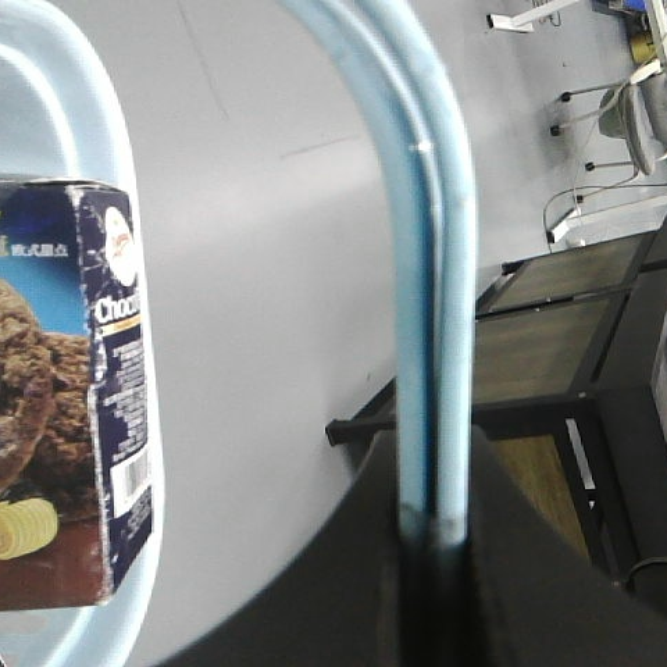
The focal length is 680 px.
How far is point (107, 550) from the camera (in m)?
0.196
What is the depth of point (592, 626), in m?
0.067
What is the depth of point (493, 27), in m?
3.208
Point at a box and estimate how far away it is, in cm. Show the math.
Position in the image: (72, 437)
Opposite edges: (74, 182), (74, 605)
Size in pixels = 605 − 182 = 423 px
Physical size ≈ 11.7 cm
Depth = focal length × physical size ÷ size in pixels = 680 × 11.7 ÷ 423 = 18.8 cm
